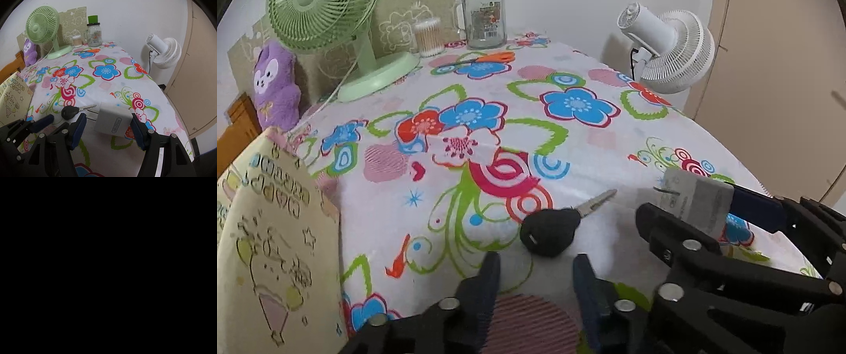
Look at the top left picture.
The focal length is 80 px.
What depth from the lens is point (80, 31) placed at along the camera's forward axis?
0.419 metres

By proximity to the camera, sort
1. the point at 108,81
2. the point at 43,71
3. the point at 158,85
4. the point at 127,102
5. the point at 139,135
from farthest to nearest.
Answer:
the point at 158,85
the point at 43,71
the point at 108,81
the point at 127,102
the point at 139,135

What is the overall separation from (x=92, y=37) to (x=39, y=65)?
12.78 inches

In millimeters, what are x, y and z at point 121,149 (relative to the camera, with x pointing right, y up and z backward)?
(22, -87, -108)

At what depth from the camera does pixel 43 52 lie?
16.78 inches

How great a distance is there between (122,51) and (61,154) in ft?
1.311

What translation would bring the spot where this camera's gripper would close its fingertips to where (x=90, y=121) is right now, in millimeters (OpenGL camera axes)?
(-32, -13, -12)

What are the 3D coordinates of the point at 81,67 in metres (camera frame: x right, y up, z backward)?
(-0.086, 0.084, -0.260)

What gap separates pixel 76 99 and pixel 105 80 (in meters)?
0.086

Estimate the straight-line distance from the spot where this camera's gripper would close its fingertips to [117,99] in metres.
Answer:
0.051

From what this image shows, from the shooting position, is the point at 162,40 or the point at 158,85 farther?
the point at 158,85

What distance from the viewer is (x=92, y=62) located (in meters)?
0.280

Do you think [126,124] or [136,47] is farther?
[136,47]

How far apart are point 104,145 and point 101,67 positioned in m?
0.218

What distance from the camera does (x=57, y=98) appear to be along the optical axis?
0.176 m

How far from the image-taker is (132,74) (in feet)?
0.752

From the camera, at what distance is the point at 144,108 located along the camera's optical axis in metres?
0.155

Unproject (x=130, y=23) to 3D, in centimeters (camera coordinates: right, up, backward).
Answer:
(16.4, 50.2, -43.5)

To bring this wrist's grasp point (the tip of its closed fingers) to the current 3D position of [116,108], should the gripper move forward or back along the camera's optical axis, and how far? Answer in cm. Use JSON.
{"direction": "back", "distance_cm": 1.9}

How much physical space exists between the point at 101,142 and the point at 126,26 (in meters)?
0.667

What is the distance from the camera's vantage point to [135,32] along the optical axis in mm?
489

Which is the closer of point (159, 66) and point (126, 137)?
point (126, 137)

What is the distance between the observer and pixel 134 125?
0.298ft

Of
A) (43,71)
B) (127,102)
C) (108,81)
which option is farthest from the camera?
(43,71)

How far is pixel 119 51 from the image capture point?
34.8cm

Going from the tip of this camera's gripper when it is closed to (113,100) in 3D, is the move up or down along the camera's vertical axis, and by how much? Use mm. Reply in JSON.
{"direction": "up", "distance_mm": 22}

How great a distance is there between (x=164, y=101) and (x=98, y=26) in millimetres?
436
